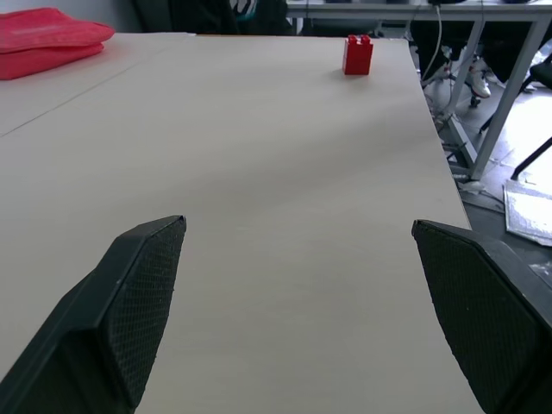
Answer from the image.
Is the distant red cube at (358, 55) in front of the spot at (455, 297), as seen from the camera? True or false?
false
How far does the spot at (309, 153) lie from the point of view of this shot?
11.4 inches
What's the distance from my viewpoint to the spot at (496, 211)?
48.7 inches
Range to the spot at (479, 269)?
2.8 inches
I want the one farther from the camera, the spot at (272, 182) or the spot at (134, 385).
the spot at (272, 182)
Along the viewing direction, how far away is the spot at (462, 304)?
3.0 inches
What's the length of the vector from the distant red cube at (358, 55) to the spot at (462, 304)?
17.4 inches
What's the spatial distance between the spot at (272, 182) and the spot at (479, 269)?
7.5 inches
